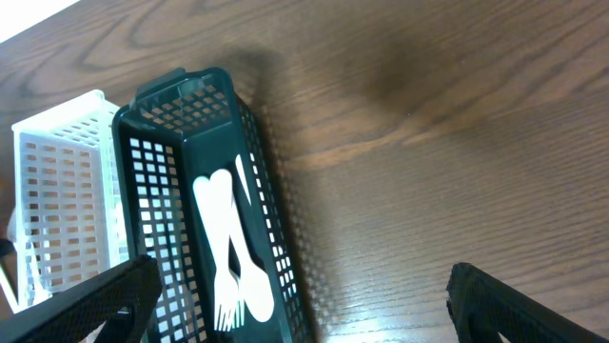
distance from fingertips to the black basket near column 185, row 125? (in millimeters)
278
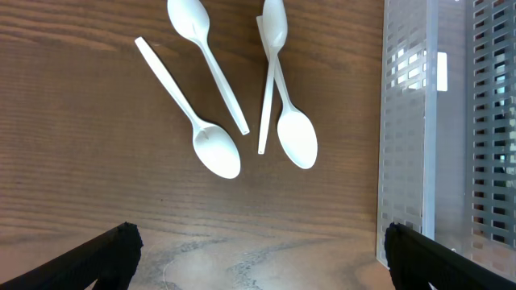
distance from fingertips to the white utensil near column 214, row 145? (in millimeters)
170
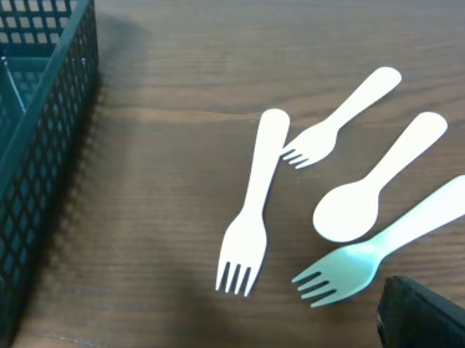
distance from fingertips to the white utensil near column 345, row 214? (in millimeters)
190
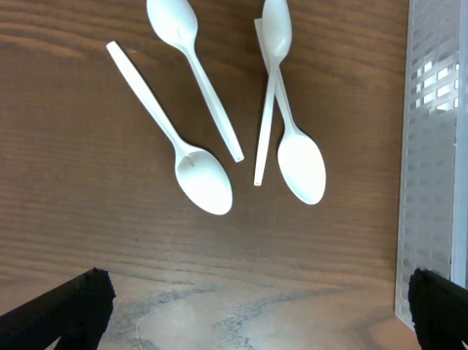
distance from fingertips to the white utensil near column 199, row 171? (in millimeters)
171
